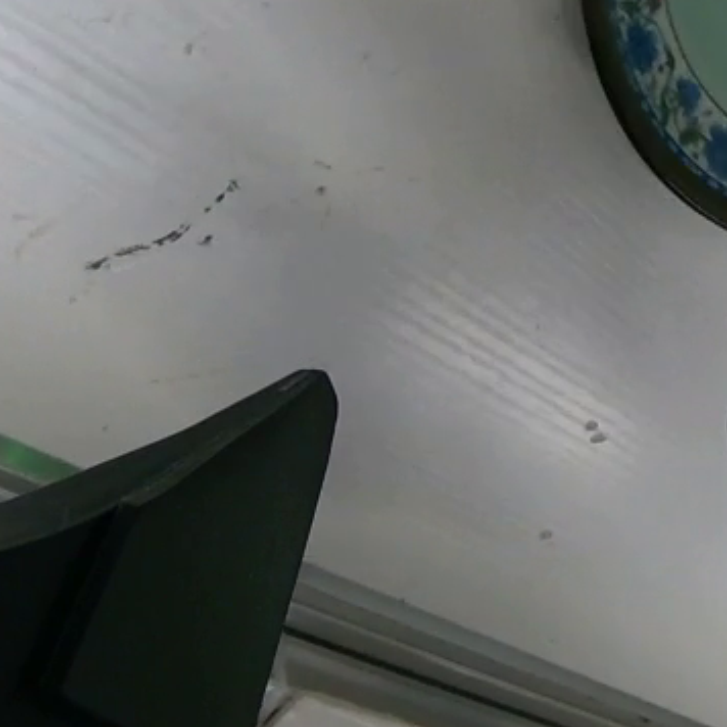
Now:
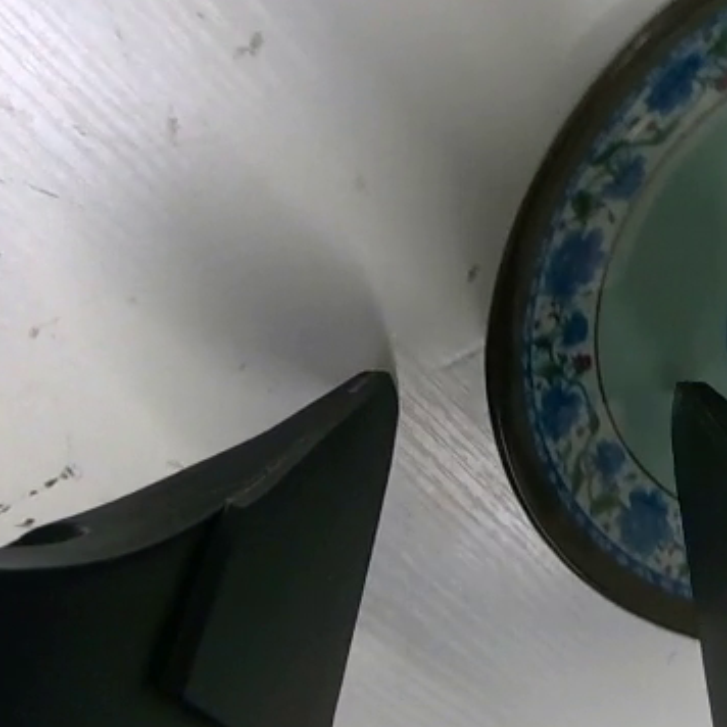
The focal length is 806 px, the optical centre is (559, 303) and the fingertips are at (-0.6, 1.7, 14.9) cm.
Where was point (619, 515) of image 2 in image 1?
[704, 147]
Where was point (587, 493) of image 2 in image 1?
[674, 125]
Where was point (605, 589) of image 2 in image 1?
[700, 206]
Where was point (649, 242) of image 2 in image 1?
out of view
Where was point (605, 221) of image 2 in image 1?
out of view
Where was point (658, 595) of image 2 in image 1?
out of view
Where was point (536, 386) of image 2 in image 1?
[620, 19]
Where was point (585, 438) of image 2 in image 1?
[665, 74]
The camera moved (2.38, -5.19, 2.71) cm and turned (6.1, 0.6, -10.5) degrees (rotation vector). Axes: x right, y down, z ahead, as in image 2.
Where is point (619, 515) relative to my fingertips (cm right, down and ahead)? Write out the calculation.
In image 1: (704, 147)
Lens distortion: small
Corrected for the turn = (704, 147) rotated by (-6.1, -0.6, 10.5) degrees = (711, 262)
Shift in y = 262 - 515 = -253 px
Pixels from centre = 262 - 303 = -41 px
Depth = (focal length * move down - pixels from centre * move ahead) / shift = (806 * (-5.19) - (-41) * 2.71) / (-253) = (-4183.14 - (-111.11)) / (-253) = -4072.03 / (-253) = 16.1 cm
Right of the camera = (x - centre x) * depth / focal length = (619 - 559) * 16.1 / 806 = 1.2 cm
Down from the camera = (y - centre y) * depth / focal length = (515 - 303) * 16.1 / 806 = 4.2 cm
Offset = (right, down, depth) - fingertips = (1.2, 4.2, 16.1) - (-0.6, 1.7, 14.9) = (1.8, 2.5, 1.2) cm
Would the fingertips close on that exact spot? no
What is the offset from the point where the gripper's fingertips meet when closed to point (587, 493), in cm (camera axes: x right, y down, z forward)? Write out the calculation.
In image 1: (674, 125)
Lens distortion: small
Corrected for the turn = (674, 125) rotated by (-6.1, -0.6, 10.5) degrees = (686, 236)
Shift in y = 236 - 493 = -257 px
Pixels from centre = 236 - 303 = -67 px
Depth = (focal length * move down - pixels from centre * move ahead) / shift = (806 * (-5.19) - (-67) * 2.71) / (-257) = (-4183.14 - (-181.57)) / (-257) = -4001.57 / (-257) = 15.6 cm
Right of the camera = (x - centre x) * depth / focal length = (587 - 559) * 15.6 / 806 = 0.5 cm
Down from the camera = (y - centre y) * depth / focal length = (493 - 303) * 15.6 / 806 = 3.7 cm
Offset = (right, down, depth) - fingertips = (0.5, 3.7, 15.6) - (-0.6, 1.7, 14.9) = (1.1, 2.0, 0.7) cm
Would the fingertips close on that exact spot? maybe
